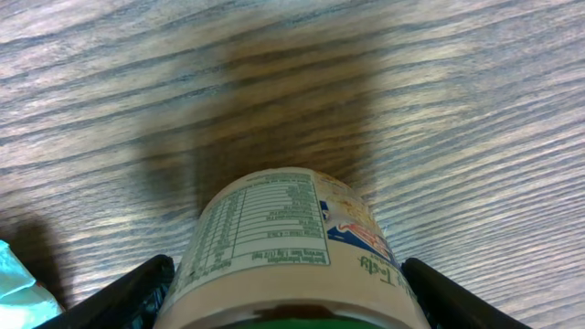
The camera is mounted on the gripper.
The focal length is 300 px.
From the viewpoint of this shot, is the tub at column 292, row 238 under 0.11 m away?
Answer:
Yes
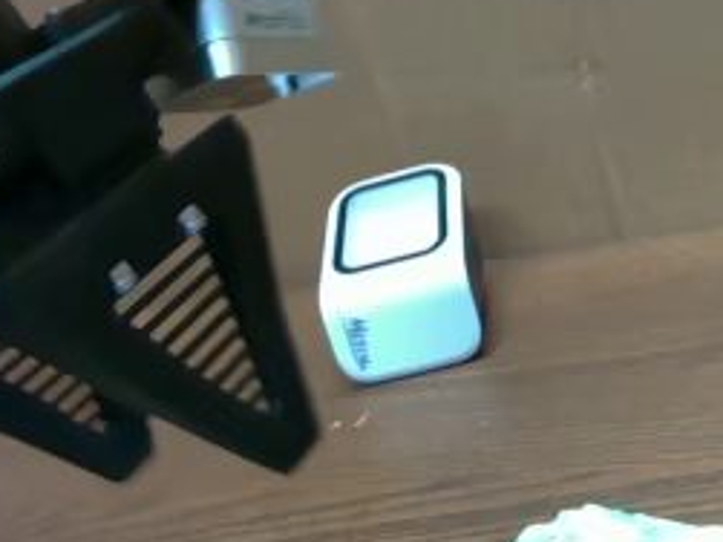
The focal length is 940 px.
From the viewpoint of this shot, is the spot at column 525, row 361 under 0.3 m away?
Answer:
No
